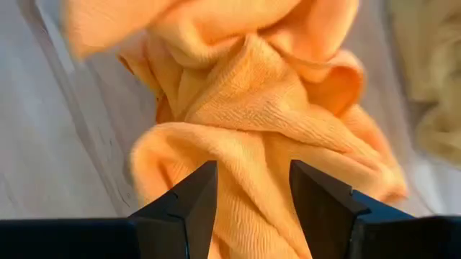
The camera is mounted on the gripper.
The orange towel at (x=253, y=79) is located 0.05 m from the end effector's fingertips.
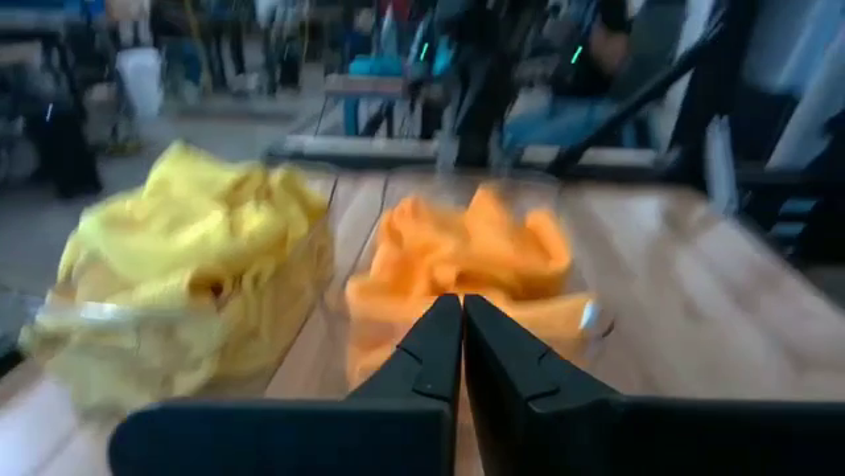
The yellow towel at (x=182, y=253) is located 0.23 m from the end effector's fingertips.
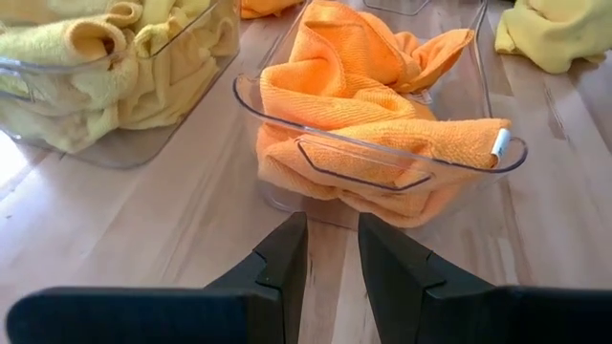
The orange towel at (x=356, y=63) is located 0.17 m from the end effector's fingertips.
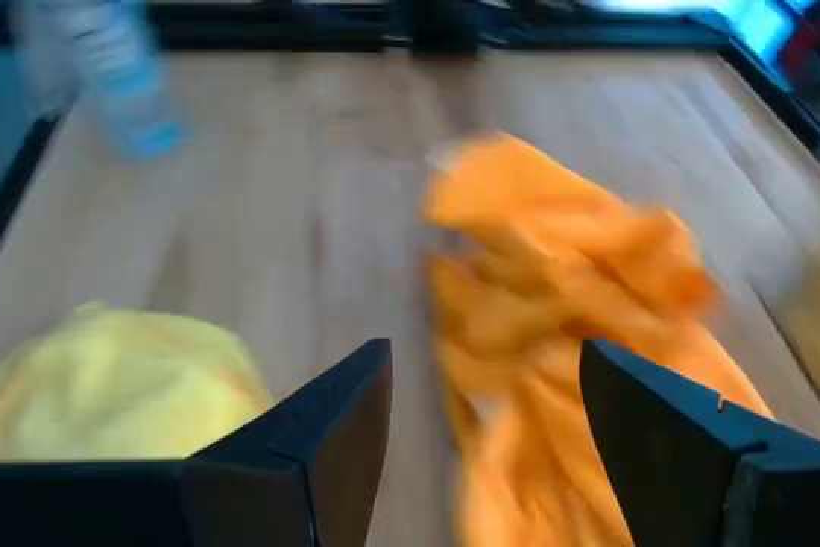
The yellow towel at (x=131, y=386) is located 0.22 m from the end effector's fingertips.
